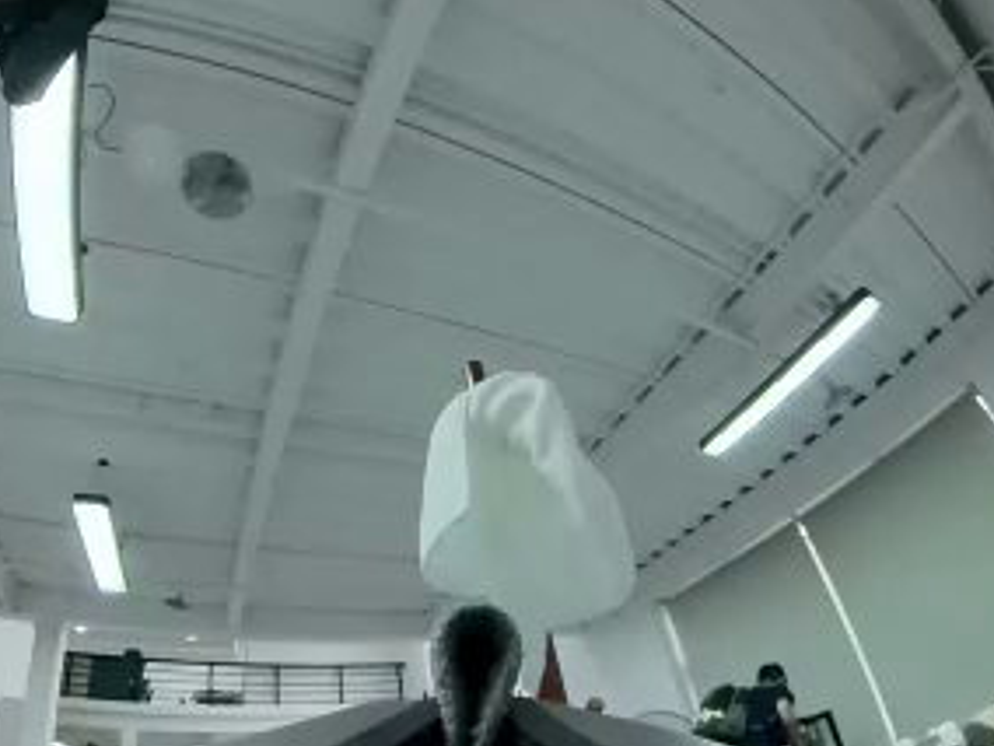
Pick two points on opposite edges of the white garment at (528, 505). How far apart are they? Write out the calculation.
Actual size ≈ 21.1 cm
Edge pixels: (422, 564), (598, 468)
Apparent size = √((598 − 422)² + (564 − 468)²) = 200 px
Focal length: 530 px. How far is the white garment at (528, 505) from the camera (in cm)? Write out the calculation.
Distance = focal length × actual size ÷ apparent size = 530 × 21.1 ÷ 200 = 55.9 cm
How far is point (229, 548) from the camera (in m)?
3.460
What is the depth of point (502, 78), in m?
1.475
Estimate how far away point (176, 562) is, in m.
3.509
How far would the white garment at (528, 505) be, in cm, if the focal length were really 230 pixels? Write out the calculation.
Distance = focal length × actual size ÷ apparent size = 230 × 21.1 ÷ 200 = 24.3 cm
